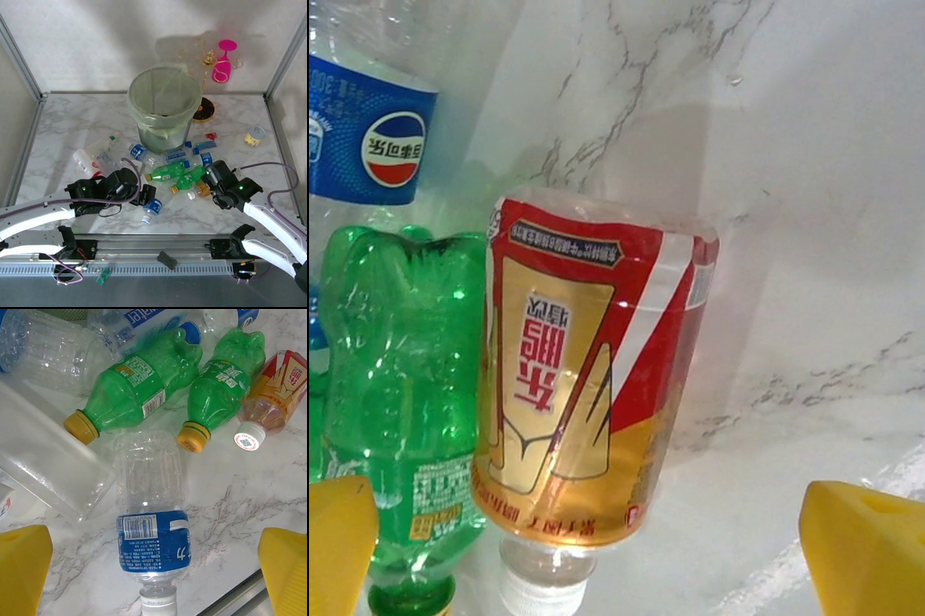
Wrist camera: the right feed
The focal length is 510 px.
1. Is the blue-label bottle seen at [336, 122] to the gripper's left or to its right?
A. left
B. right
A
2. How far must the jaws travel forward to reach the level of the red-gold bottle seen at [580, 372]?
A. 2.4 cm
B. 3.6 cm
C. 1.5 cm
B
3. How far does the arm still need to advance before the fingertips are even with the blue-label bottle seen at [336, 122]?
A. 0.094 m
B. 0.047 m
A
